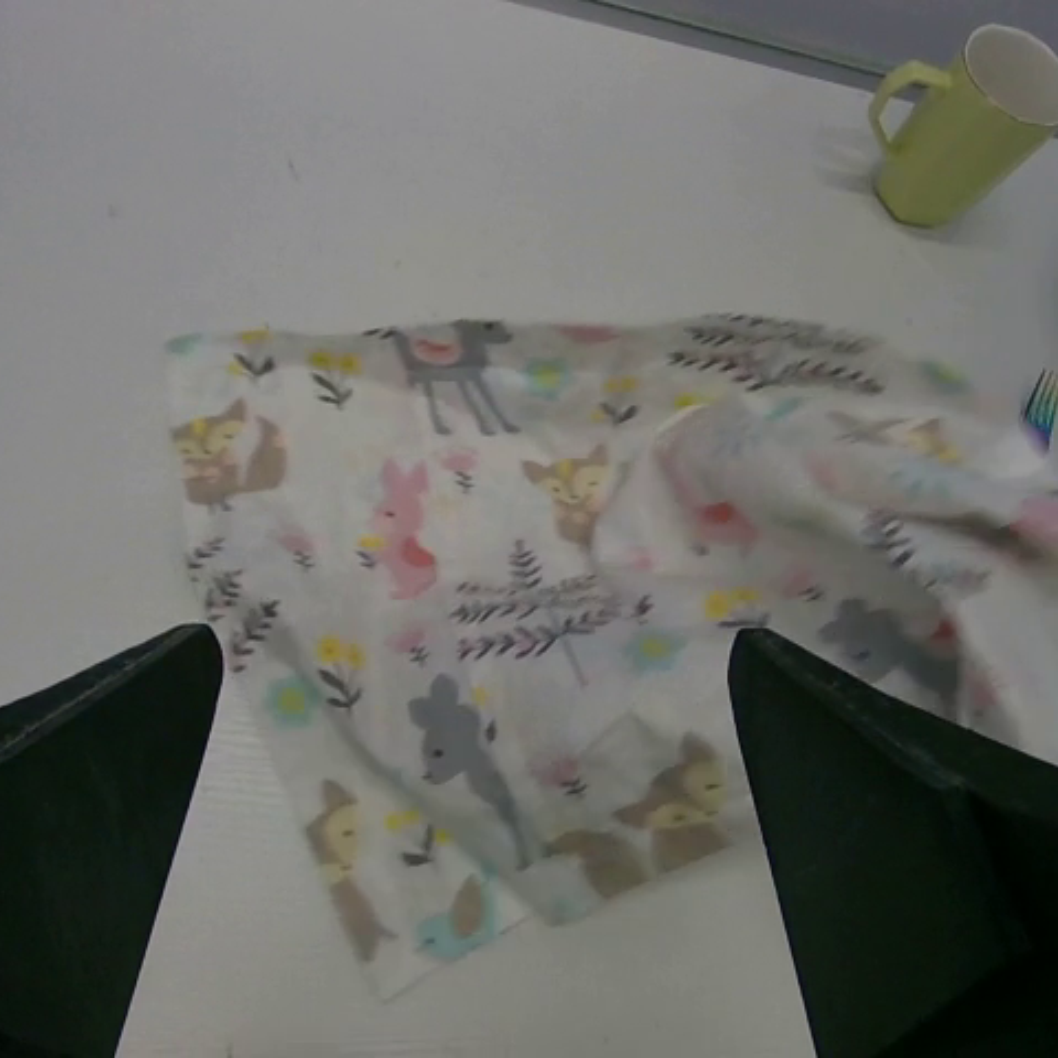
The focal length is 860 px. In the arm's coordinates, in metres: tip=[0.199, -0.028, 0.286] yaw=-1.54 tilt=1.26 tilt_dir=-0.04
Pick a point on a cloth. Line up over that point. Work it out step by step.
Cloth: pixel (483, 545)
Spot straight below the gripper: (361, 785)
Gap right in the image ≈ 0.056 m
Gap up in the image ≈ 0.124 m
Image right, in the arm's axes = (cos(yaw), sin(yaw)) = (cos(-1.54), sin(-1.54)) = (0.031, -1.000)
Image up, in the arm's axes = (-sin(yaw), cos(yaw)) = (1.000, 0.031)
Move = gap right × image right + gap up × image up = 0.056 × (0.031, -1.000) + 0.124 × (1.000, 0.031) = (0.126, -0.052) m
New position = tip + move = (0.199, -0.028) + (0.126, -0.052) = (0.325, -0.080) m
Distance to move = √(0.126² + (-0.052)²) = 0.136 m
Lined up before moving (within 0.02 m)? 0.136 ≥ 0.02, so no
